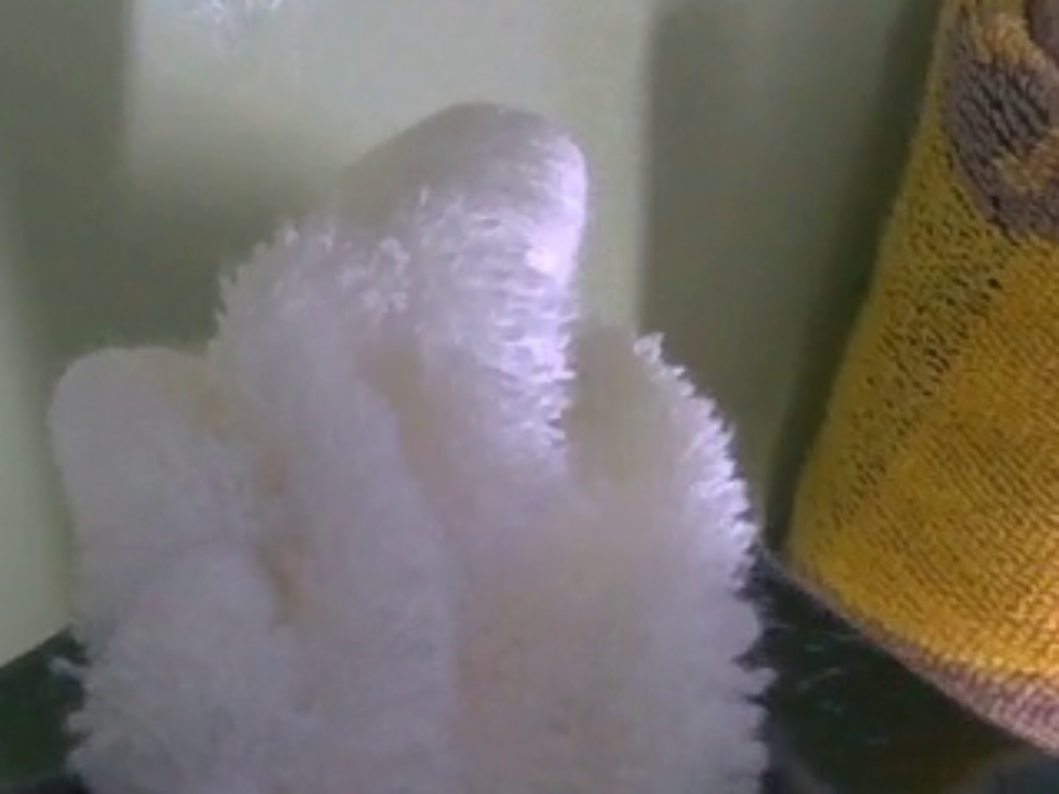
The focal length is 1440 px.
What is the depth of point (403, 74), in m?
0.158
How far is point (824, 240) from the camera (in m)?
0.200
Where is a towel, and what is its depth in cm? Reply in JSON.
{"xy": [423, 762], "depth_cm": 7.6}
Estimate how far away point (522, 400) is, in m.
0.086
